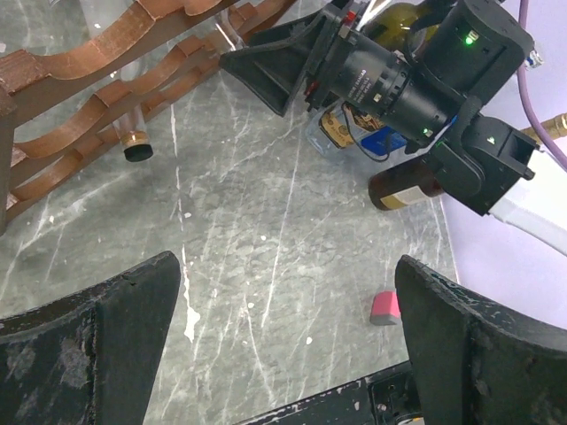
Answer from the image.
Between the spot at (203, 336) and the spot at (144, 319), the one that comes first in depth is the spot at (144, 319).
From where the picture was taken, the spot at (486, 150) is about 12.2 inches away.
Going straight from the spot at (203, 336) to the spot at (144, 319) covers 14.2 inches.
The estimated depth of the spot at (273, 268) from the camera is 21.1 inches.
From the lens, the spot at (359, 407) is about 22.1 inches away.
Judging by eye, the spot at (185, 89) is 20.2 inches from the camera.
Between the spot at (359, 407) and the spot at (486, 150), the distance is 16.9 inches.
Taking depth into account, the spot at (204, 154) and the spot at (273, 268) are 7.2 inches apart.
